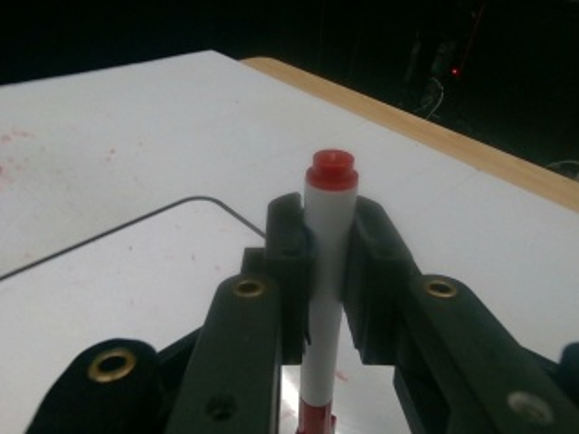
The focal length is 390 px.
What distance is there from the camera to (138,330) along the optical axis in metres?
0.18

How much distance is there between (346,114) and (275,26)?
104.9cm

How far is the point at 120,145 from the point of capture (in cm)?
32.3

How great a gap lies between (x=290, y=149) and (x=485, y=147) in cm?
22.1

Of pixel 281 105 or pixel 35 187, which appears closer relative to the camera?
pixel 35 187

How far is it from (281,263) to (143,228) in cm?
18.6

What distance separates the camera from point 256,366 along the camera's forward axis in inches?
2.11

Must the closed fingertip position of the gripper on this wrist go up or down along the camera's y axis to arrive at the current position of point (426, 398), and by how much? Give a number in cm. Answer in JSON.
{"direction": "down", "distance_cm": 2.4}

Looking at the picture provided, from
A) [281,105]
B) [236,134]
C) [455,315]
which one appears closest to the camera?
[455,315]

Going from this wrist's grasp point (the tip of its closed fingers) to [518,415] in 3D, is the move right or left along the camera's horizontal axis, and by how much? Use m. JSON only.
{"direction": "right", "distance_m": 0.018}

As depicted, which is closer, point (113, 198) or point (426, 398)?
point (426, 398)

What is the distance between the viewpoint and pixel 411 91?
170.7 centimetres

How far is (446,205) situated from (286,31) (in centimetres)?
120.8

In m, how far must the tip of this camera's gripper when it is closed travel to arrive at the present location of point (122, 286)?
0.13

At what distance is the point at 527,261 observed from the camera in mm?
248

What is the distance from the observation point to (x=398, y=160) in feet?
1.12

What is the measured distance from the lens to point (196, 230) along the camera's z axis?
0.792ft

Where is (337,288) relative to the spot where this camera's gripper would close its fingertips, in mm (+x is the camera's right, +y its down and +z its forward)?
(3, 11, -18)

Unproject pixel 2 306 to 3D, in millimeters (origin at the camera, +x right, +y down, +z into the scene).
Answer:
(-138, 43, 187)

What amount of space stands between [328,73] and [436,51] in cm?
57.8

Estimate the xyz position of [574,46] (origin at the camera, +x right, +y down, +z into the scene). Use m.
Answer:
(0.954, -0.573, 1.307)

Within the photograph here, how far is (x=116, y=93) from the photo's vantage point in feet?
1.34

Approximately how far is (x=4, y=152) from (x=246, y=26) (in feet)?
3.53

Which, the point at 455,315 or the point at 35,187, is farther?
the point at 35,187

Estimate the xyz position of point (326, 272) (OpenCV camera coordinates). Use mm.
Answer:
(9, 13, 92)

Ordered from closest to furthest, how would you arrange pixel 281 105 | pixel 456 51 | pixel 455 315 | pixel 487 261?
pixel 455 315, pixel 487 261, pixel 281 105, pixel 456 51

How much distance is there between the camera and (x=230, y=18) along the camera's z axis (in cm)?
116.4
